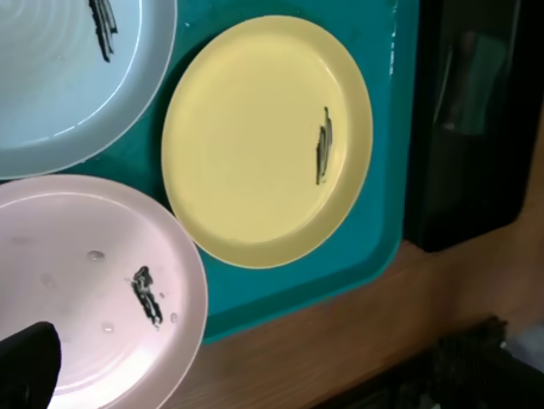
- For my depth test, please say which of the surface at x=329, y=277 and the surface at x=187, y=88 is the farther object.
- The surface at x=329, y=277 is further.
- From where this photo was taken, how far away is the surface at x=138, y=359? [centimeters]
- Estimated at 27.3 centimeters.
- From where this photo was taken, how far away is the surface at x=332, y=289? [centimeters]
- Roughly 38.3 centimeters.
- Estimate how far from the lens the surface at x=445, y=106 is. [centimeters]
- Depth: 40.1 centimeters.
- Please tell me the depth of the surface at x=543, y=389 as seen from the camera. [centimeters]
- Roughly 6.7 centimeters.
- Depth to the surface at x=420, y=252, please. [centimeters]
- 46.0 centimeters, roughly.
